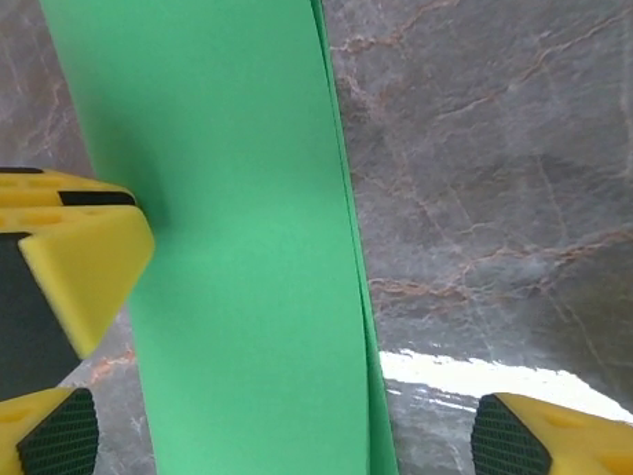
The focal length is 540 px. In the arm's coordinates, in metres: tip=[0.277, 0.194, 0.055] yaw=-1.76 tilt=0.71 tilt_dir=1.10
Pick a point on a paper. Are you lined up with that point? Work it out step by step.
Paper: pixel (223, 203)
Spot straight below the gripper: (397, 328)
Gap right in the picture ≈ -0.053 m
Gap up in the picture ≈ 0.021 m
Picture right, in the arm's axes = (cos(yaw), sin(yaw)) = (cos(-1.76), sin(-1.76)) = (-0.188, -0.982)
Picture up, in the arm's axes = (-sin(yaw), cos(yaw)) = (0.982, -0.188)
Move = gap right × picture right + gap up × picture up = -0.053 × (-0.188, -0.982) + 0.021 × (0.982, -0.188) = (0.031, 0.048) m
New position = tip + move = (0.277, 0.194) + (0.031, 0.048) = (0.308, 0.242) m
Distance to move = √(0.031² + 0.048²) = 0.057 m
Lined up (within 0.02 m)? 0.057 ≥ 0.02, so no
